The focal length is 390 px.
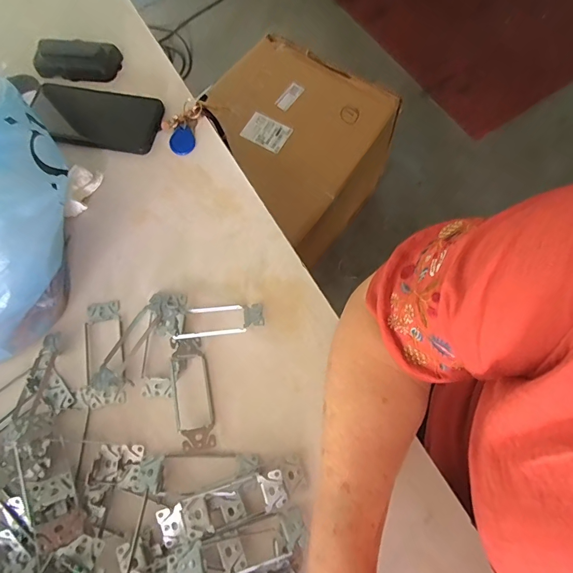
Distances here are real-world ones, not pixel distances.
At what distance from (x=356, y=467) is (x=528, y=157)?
5.362 feet

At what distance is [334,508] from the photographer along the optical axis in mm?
263

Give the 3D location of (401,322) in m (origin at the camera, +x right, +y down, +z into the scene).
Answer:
(0.089, 0.028, 0.299)

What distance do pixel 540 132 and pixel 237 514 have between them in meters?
1.66

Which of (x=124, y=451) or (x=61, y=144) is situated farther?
(x=61, y=144)

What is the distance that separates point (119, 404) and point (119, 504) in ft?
0.29

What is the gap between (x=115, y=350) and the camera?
1.296 feet

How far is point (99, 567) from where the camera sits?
1.036ft

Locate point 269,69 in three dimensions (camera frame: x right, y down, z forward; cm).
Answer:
(-4.1, -52.5, 93.8)

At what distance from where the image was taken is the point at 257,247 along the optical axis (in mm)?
430

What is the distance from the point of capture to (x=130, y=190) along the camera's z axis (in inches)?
17.82

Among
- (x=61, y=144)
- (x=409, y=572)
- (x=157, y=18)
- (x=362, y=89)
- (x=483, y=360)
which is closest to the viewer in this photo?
(x=483, y=360)

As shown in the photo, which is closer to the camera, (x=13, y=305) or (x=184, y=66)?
(x=13, y=305)

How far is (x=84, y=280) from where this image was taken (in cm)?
42.2

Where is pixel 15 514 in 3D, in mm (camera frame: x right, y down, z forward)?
(-221, 186, 316)

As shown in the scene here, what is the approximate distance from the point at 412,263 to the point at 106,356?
30.5 cm

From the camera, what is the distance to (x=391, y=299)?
309 mm

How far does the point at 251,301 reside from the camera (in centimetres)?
40.6

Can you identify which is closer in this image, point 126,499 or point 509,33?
point 126,499

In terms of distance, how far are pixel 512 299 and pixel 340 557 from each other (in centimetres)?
18.9

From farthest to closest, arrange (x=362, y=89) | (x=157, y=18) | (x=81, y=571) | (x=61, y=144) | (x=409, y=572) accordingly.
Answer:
(x=157, y=18)
(x=362, y=89)
(x=61, y=144)
(x=409, y=572)
(x=81, y=571)

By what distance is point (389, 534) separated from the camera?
34.2 centimetres

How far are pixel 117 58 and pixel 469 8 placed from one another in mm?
1412
